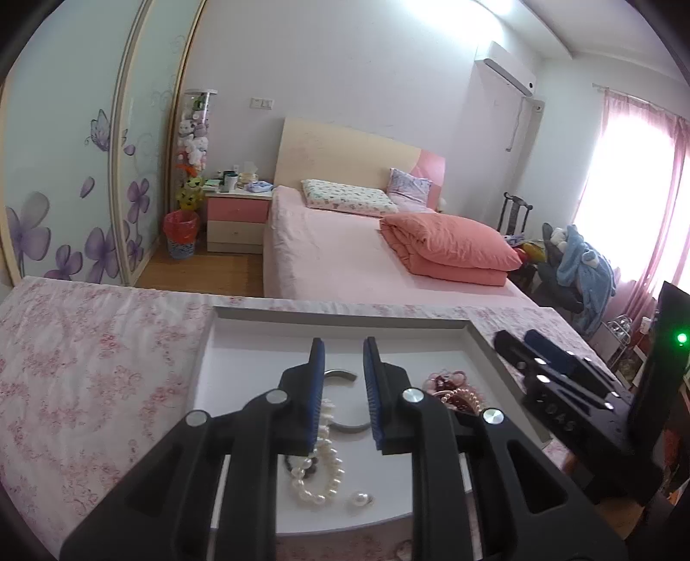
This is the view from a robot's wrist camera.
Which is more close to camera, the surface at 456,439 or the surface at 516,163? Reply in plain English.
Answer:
The surface at 456,439.
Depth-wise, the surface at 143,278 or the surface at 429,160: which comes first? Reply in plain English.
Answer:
Should be the surface at 143,278.
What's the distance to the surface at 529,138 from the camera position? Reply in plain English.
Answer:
It's about 7.3 feet away.
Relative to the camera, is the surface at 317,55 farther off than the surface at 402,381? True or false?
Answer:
True
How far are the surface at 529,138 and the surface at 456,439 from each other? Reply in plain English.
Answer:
Roughly 11.5 feet in a straight line.
